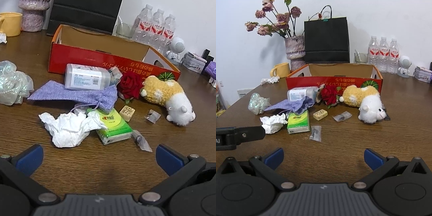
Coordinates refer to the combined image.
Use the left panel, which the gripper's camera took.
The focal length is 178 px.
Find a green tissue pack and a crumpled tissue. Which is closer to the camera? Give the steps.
Green tissue pack: pixel (112, 126), depth ≈ 26.5 cm
Crumpled tissue: pixel (70, 128), depth ≈ 22.5 cm
Compare the depths: 22.5 < 26.5
Answer: crumpled tissue
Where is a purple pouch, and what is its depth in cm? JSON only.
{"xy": [74, 94], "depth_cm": 27.6}
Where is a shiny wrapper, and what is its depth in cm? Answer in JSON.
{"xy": [9, 83], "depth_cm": 24.6}
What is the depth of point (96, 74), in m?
0.335
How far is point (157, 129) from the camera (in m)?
0.324
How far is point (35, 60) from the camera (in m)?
0.432
